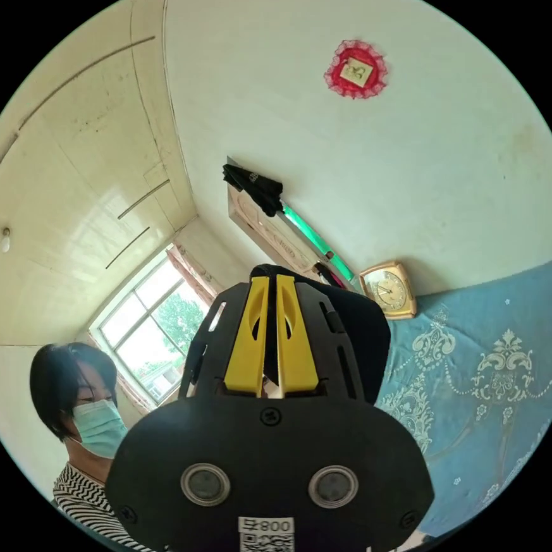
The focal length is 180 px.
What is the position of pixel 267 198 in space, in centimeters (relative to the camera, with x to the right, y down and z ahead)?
(-6.7, -63.9, 140.3)

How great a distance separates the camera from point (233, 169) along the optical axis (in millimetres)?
1467

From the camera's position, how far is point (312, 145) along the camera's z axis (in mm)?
866

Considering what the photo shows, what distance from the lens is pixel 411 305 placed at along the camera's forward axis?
3.058 feet

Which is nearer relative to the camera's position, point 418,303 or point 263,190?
point 418,303

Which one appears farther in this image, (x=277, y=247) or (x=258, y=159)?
(x=277, y=247)

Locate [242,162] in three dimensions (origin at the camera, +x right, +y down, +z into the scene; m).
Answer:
(-0.299, -1.035, 1.421)

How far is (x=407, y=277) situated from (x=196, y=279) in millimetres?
3639

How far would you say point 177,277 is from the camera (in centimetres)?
365.8

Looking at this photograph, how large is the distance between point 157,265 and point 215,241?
1.50 metres

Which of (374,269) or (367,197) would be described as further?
(374,269)

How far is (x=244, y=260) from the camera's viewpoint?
357.7 cm

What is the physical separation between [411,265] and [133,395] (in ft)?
16.20

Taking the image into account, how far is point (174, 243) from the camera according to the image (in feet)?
11.59

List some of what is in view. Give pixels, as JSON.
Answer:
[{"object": "striped shirt", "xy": [79, 496]}, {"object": "pants", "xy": [358, 332]}, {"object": "blue patterned sheet", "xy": [490, 376]}]

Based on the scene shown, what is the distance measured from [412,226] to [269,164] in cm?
108.2

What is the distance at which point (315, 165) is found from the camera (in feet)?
3.17

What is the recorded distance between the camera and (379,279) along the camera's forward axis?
3.789 ft
